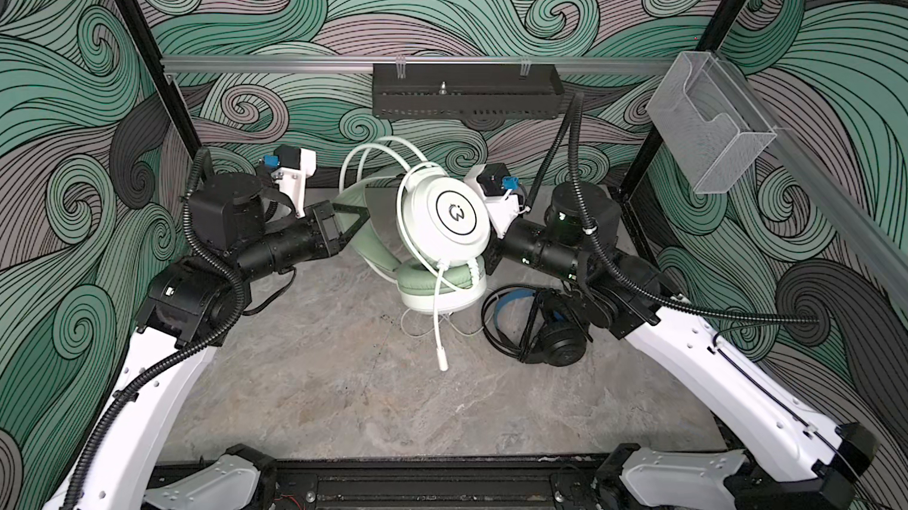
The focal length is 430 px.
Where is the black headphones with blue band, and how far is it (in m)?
(547, 341), 0.867 m
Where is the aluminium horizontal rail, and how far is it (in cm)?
(172, 66), 97.2 cm
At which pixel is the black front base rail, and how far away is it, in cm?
(532, 488), 76.7 cm
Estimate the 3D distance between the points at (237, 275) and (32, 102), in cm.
51.6
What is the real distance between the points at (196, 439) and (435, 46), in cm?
93.8
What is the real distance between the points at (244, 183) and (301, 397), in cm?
57.1
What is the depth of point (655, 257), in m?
1.161
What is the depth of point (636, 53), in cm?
98.6
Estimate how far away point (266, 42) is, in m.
0.963
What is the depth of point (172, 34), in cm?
94.5
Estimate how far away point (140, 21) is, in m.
0.898
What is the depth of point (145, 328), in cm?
40.6
